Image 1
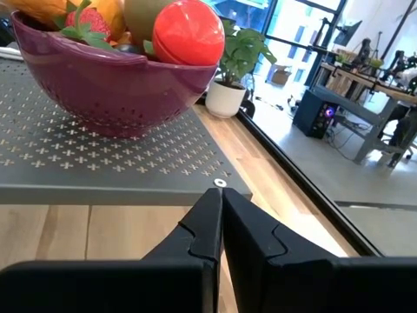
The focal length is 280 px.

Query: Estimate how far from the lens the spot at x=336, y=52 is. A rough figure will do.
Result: 4.0m
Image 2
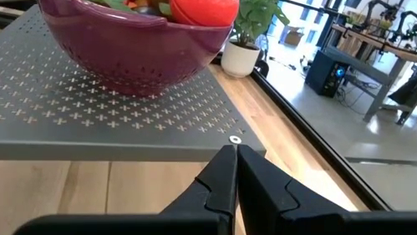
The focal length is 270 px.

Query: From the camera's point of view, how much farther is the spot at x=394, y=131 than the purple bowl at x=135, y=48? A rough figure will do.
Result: 3.0m
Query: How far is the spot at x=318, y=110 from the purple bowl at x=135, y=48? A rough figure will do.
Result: 3.3m
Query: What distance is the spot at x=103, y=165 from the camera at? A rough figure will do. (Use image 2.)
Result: 0.3m
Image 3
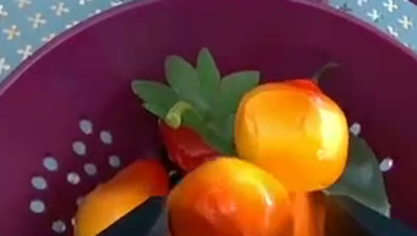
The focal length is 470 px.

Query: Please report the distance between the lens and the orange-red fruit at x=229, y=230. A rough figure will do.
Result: 0.1m
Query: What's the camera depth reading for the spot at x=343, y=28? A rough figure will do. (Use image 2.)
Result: 3.8m
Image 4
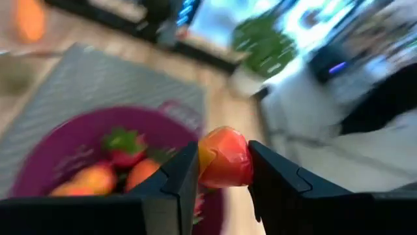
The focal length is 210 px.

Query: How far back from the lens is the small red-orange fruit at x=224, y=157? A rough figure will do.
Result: 0.1m
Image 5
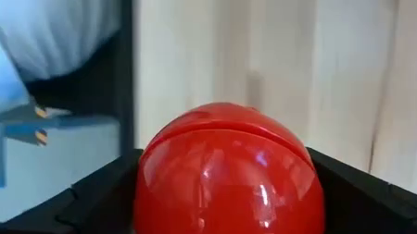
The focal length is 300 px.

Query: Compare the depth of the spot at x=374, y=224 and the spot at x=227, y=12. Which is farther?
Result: the spot at x=227, y=12
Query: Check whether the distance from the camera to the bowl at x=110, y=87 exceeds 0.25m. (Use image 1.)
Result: no
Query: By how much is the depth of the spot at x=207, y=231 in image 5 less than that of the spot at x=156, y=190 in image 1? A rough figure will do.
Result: 0.1m
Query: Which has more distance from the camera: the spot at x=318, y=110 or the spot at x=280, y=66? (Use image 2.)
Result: the spot at x=280, y=66
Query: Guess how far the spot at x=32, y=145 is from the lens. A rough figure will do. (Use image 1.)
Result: 0.2m
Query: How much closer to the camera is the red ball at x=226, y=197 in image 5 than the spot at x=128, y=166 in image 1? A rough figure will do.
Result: 0.1m
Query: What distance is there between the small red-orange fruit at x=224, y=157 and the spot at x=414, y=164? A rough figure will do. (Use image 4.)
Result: 4.5m
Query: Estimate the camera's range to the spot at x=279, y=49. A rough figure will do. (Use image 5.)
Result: 0.2m
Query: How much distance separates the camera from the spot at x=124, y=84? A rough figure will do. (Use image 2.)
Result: 0.2m
